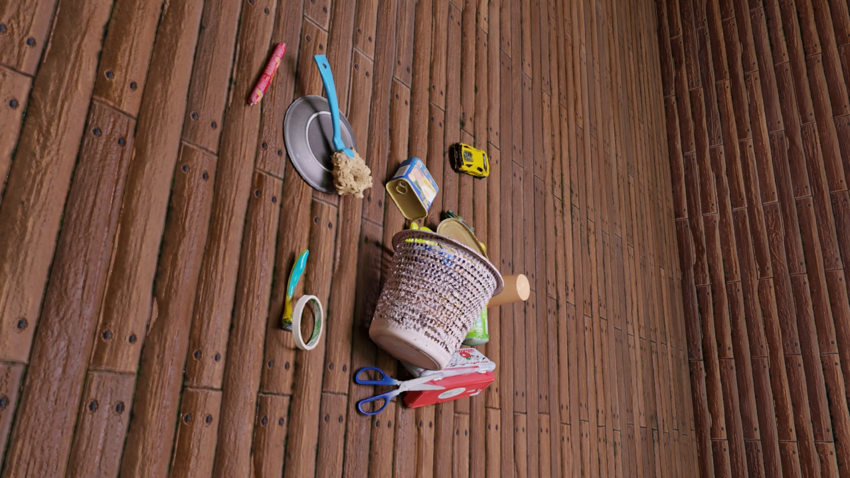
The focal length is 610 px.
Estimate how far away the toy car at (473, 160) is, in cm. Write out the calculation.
Opposite edges: (453, 163), (489, 163)
Physical size ≈ 8.8 cm
Size in pixels = 489 − 453 = 36 px
Depth = focal length × physical size / size in pixels = 610 × 8.8 / 36 = 149.1 cm
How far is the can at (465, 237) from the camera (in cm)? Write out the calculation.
Opposite edges: (437, 225), (486, 252)
Physical size ≈ 11.9 cm
Size in pixels = √((486 − 437)² + (252 − 225)²) = 56 px
Depth = focal length × physical size / size in pixels = 610 × 11.9 / 56 = 129.6 cm
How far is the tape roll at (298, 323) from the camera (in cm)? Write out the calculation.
Opposite edges: (309, 295), (305, 350)
Physical size ≈ 8.8 cm
Size in pixels = √((309 − 305)² + (350 − 295)²) = 55 px
Depth = focal length × physical size / size in pixels = 610 × 8.8 / 55 = 97.6 cm
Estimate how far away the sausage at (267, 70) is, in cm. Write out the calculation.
Opposite edges: (284, 42), (250, 106)
Physical size ≈ 11.8 cm
Size in pixels = √((284 − 250)² + (106 − 42)²) = 72 px
Depth = focal length × physical size / size in pixels = 610 × 11.8 / 72 = 100.0 cm
